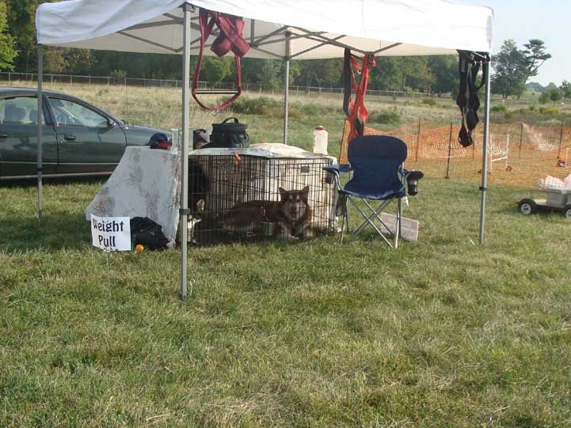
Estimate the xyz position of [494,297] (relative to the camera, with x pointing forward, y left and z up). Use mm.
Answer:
(4617, -1581, -629)

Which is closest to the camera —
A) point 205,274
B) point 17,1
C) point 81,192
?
point 205,274

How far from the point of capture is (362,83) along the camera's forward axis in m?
7.12

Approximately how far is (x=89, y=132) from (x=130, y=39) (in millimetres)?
1952

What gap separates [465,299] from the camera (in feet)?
14.9

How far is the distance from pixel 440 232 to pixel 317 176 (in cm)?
161

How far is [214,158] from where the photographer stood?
5.92m

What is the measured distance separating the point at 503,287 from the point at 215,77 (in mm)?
47454

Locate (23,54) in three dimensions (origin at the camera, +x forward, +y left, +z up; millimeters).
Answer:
(50956, 21925, 13381)

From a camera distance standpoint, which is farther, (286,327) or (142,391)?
(286,327)

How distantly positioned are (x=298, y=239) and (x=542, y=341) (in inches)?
113

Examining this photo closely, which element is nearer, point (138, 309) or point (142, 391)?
point (142, 391)

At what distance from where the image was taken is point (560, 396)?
3052 millimetres

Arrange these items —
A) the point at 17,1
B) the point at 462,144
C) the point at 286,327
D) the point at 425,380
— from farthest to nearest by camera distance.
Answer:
the point at 17,1, the point at 462,144, the point at 286,327, the point at 425,380

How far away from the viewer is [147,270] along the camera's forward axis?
484 centimetres

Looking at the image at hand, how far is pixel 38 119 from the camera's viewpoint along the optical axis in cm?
663

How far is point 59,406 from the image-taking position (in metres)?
2.73

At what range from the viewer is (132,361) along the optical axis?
3.26 meters

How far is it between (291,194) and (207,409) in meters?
3.46

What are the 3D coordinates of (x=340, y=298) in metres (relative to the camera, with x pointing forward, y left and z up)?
(4.42, -0.40, -0.61)

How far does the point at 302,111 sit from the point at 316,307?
85.8ft

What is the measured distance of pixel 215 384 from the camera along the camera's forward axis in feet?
9.98

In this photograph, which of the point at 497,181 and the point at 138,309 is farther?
the point at 497,181
